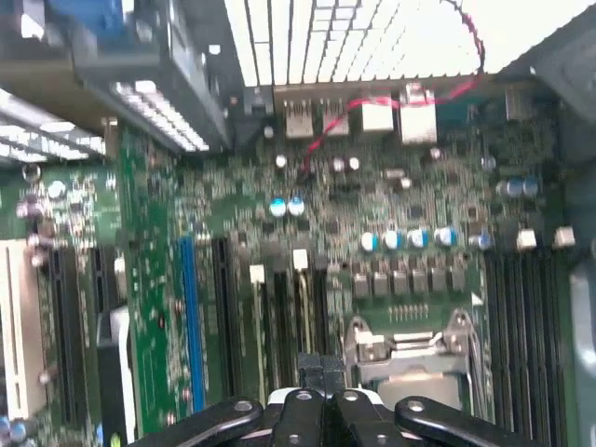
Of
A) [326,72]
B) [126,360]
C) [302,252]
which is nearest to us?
[126,360]

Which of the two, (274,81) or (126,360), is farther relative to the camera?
(274,81)

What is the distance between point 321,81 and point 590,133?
13.7 cm

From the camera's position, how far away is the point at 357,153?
195 millimetres

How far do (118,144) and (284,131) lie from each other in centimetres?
8.6

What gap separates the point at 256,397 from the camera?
192 millimetres

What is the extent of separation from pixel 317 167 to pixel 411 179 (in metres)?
0.051

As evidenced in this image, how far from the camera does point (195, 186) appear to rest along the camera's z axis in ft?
0.635

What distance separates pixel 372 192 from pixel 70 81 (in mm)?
143

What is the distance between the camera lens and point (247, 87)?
158 millimetres

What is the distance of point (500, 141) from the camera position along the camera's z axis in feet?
0.656

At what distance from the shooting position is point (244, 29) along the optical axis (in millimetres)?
109

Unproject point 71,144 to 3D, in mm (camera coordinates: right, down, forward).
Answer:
(-99, -37, 160)

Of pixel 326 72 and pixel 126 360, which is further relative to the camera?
pixel 326 72

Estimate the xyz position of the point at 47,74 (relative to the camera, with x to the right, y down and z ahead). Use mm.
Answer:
(-60, -37, 87)

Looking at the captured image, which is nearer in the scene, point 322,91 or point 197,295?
point 322,91

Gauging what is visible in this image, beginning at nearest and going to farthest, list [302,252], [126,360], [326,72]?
[126,360], [326,72], [302,252]

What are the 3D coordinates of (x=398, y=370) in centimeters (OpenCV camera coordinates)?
(5.3, 7.4, 19.1)

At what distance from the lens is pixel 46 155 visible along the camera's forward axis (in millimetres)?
175

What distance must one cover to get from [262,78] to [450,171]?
112mm

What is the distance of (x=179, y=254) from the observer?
0.177 m

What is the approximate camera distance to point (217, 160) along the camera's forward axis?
19.4 cm

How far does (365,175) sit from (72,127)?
0.135m
